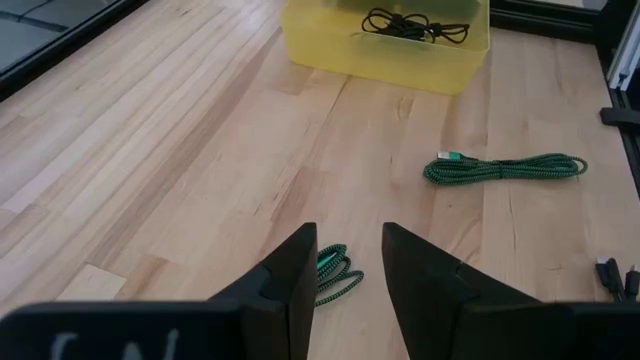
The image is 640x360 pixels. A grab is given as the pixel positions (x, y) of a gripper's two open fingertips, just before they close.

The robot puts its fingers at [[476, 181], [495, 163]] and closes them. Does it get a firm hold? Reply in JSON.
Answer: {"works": false, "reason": "finger_hits_object"}

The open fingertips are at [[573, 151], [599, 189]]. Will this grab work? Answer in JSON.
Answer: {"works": false, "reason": "slips"}

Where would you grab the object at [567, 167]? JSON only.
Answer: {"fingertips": [[497, 158], [511, 186]]}

